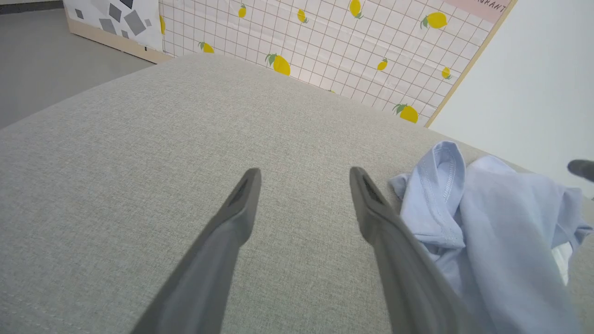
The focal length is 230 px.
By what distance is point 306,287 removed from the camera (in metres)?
0.173

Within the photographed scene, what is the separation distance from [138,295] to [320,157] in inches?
8.31

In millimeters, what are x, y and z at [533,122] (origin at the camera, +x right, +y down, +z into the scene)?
(1126, -170, 1021)

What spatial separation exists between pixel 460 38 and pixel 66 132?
1050 millimetres

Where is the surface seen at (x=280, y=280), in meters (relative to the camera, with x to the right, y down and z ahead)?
(-0.012, 0.093, 0.172)

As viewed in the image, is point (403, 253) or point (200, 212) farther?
point (200, 212)

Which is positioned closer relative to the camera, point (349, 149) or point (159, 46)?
point (349, 149)

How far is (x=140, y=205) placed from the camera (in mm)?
184

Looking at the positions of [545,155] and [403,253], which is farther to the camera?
[545,155]

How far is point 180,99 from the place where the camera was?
302 millimetres

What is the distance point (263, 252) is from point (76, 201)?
0.155 meters

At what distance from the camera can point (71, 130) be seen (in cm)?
22.2

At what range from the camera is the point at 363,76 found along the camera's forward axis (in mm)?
913

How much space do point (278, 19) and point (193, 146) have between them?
2.661ft

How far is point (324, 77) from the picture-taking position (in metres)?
0.950

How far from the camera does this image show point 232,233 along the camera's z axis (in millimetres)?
78

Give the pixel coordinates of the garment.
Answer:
(501, 232)

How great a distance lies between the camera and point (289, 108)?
348mm
